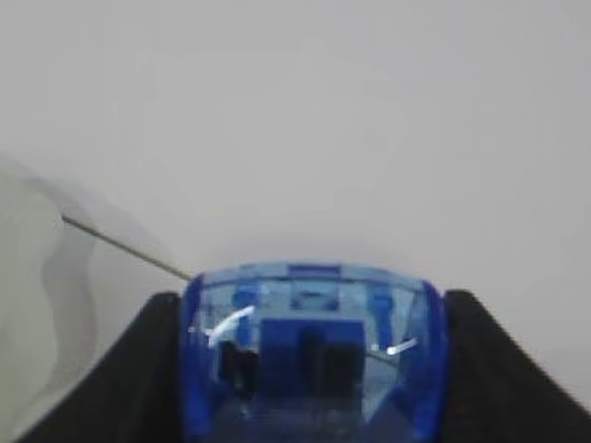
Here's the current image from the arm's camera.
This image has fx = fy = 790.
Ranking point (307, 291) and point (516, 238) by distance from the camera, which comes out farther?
Between point (307, 291) and point (516, 238), the object deeper in the scene is point (516, 238).
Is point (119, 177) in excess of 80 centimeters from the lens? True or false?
false
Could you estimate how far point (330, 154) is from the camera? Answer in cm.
The range from the camera to point (330, 154) is 44.1 centimeters.
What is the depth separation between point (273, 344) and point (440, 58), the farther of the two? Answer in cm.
Point (440, 58) sits deeper in the scene than point (273, 344), by 39.0 centimeters.
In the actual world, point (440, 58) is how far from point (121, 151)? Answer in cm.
distance from point (440, 58) to point (121, 151) is roughly 20.6 centimeters
